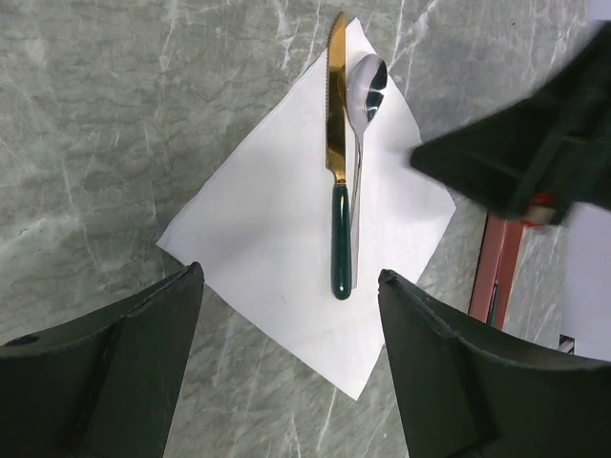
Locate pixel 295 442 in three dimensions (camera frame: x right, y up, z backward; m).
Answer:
(-0.007, -0.157, -0.277)

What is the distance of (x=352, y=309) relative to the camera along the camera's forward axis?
29.2 cm

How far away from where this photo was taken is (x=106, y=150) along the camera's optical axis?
17.8 cm

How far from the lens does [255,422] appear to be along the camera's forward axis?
25.2 cm

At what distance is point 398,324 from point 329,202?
0.499 feet

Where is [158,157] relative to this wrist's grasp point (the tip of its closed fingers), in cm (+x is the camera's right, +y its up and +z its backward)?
(-6.9, 5.6, -4.4)

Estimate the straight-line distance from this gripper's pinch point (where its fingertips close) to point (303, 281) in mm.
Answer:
111

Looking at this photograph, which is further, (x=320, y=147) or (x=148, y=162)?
(x=320, y=147)

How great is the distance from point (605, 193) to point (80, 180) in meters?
0.251

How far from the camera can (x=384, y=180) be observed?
297mm

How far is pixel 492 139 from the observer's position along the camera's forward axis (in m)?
0.207

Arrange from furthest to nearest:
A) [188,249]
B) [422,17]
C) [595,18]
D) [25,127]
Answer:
[595,18]
[422,17]
[188,249]
[25,127]

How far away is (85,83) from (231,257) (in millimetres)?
115

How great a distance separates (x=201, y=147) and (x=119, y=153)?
42 millimetres

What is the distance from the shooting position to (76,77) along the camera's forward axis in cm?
16.7

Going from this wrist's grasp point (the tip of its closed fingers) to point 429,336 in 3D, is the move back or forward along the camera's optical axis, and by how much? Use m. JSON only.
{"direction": "back", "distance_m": 0.058}

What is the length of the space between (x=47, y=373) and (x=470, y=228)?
0.392 metres

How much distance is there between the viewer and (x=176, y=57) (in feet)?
0.629

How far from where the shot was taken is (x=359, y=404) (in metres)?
0.316

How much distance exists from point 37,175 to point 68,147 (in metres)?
0.018

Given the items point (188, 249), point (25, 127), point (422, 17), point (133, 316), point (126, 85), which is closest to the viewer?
point (133, 316)

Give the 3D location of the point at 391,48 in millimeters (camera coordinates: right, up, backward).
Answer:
(67, 141, -285)

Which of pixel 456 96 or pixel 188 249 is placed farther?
pixel 456 96

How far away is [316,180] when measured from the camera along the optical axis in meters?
0.255

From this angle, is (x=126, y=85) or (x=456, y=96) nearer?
(x=126, y=85)

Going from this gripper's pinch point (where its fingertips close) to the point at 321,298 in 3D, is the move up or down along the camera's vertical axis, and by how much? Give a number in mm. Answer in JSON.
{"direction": "down", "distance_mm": 31}

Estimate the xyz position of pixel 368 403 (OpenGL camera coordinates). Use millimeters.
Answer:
(56, -149, -323)
